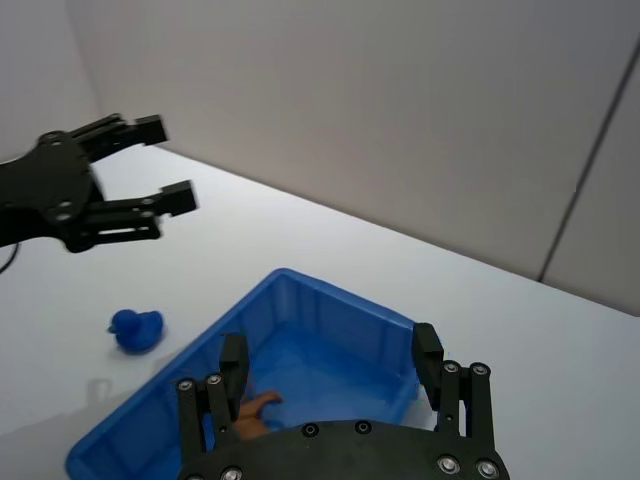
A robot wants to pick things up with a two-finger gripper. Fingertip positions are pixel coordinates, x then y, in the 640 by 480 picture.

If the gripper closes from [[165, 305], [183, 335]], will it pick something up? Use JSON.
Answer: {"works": false, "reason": "slips"}

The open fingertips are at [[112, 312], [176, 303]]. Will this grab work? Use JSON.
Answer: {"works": false, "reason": "misses"}

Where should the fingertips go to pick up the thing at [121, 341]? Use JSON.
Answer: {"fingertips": [[104, 339], [172, 329]]}

